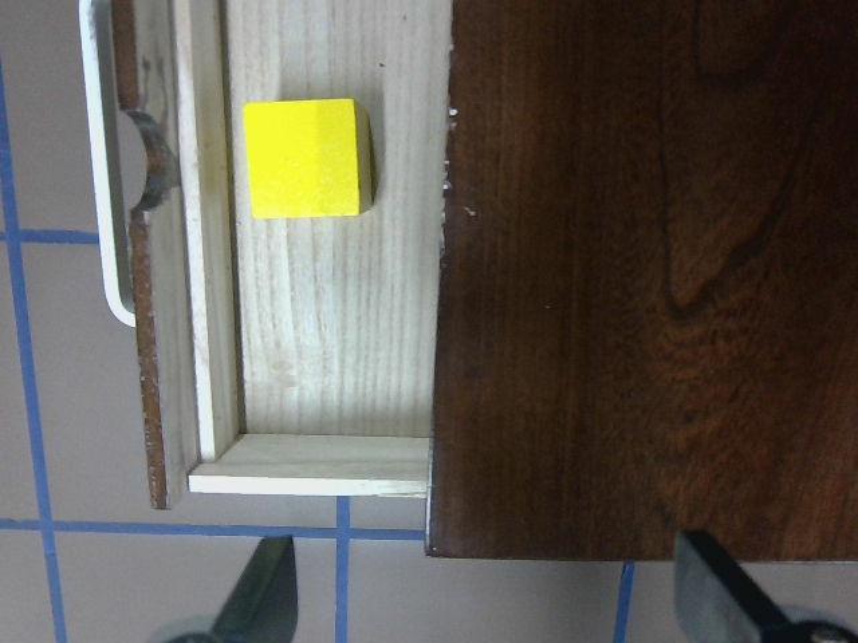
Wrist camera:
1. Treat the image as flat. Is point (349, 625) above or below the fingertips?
Below
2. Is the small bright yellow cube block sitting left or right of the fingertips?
Left
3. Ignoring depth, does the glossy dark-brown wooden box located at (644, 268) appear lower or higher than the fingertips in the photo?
Higher
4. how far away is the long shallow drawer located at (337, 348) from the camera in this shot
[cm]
34.5 centimetres
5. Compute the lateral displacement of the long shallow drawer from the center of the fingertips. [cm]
6.7 centimetres to the left
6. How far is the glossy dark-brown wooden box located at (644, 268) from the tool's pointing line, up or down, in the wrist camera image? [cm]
6.9 centimetres up
